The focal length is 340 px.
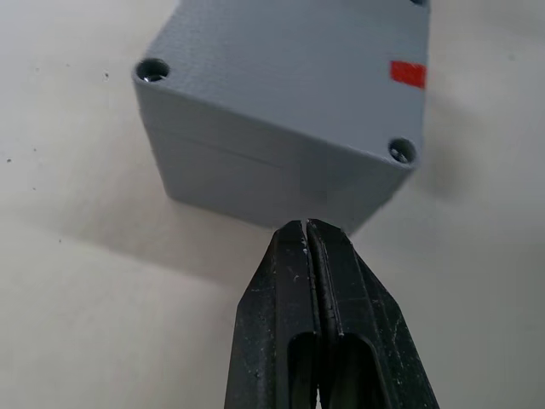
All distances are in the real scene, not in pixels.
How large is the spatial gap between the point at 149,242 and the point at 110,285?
0.02 metres

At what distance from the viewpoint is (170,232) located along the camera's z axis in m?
0.12

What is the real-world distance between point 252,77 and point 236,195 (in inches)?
1.54

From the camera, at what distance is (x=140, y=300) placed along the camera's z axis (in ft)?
0.36

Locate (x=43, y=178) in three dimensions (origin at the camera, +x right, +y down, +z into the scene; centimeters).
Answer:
(-8.4, -0.9, 12.1)

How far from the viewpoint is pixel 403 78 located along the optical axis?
93mm

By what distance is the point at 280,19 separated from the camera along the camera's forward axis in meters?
0.10

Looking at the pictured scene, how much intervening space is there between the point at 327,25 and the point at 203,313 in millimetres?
98

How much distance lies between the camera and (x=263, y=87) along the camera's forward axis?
0.08 m

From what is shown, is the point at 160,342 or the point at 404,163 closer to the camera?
the point at 404,163

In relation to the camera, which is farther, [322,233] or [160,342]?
[160,342]

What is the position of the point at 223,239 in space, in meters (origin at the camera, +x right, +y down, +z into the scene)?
(-0.018, 0.013, 0.123)

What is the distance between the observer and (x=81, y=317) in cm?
10.4

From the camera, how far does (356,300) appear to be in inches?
2.43

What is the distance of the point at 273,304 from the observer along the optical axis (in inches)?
2.49

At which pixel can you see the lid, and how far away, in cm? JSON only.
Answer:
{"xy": [290, 67], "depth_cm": 8.7}

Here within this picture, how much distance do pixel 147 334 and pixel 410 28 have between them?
5.01 inches
